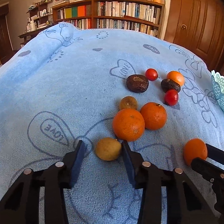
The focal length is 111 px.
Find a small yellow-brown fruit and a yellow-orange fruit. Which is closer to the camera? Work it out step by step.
Small yellow-brown fruit: pixel (107, 149), depth ≈ 10.5 cm
Yellow-orange fruit: pixel (175, 78), depth ≈ 18.6 cm
Compare the depths: 10.5 < 18.6
Closer to the camera: small yellow-brown fruit
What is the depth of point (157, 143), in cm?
12.8
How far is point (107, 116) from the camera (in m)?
0.150
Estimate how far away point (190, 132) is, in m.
0.138
